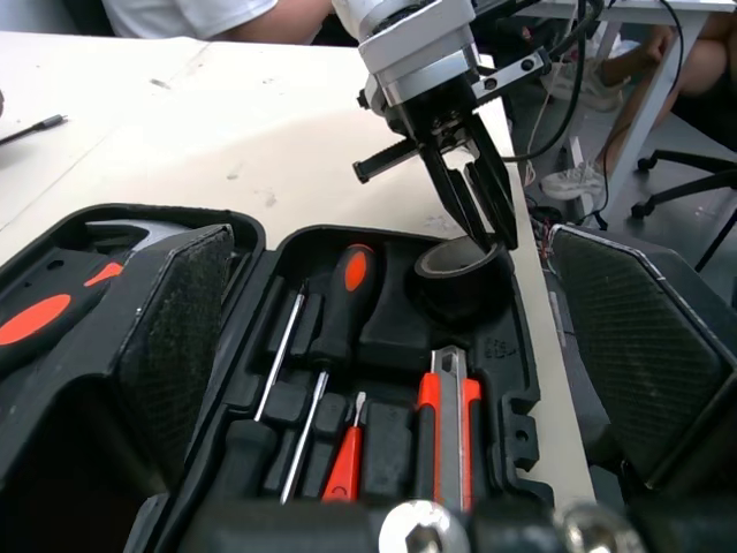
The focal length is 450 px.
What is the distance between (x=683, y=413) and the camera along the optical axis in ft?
0.201

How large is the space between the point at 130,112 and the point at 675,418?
0.542m

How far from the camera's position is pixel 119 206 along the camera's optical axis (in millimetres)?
286

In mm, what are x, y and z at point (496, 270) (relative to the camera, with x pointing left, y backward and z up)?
(-67, -237, 3)

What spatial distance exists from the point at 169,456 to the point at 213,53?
66.5 cm

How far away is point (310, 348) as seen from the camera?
22.0cm

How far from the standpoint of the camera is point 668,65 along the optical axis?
99.8 cm

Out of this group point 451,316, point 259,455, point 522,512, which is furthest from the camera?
point 451,316

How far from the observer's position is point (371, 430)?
0.642 feet

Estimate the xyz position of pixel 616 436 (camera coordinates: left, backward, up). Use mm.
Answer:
(-42, -75, -27)

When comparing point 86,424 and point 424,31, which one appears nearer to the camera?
point 86,424

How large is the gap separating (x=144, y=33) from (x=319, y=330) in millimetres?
847

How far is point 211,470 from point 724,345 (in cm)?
17.7

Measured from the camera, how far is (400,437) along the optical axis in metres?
0.194

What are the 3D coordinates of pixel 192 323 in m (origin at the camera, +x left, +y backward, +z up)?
(0.029, -0.075, -0.008)

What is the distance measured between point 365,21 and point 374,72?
0.073ft

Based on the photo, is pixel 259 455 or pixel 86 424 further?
pixel 259 455

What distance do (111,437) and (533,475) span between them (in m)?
0.195

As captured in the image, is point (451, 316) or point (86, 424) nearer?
point (86, 424)

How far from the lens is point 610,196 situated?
1.235m

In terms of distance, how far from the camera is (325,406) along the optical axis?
0.663ft

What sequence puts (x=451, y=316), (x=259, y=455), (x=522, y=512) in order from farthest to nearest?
1. (x=451, y=316)
2. (x=259, y=455)
3. (x=522, y=512)

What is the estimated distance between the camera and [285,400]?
0.202m
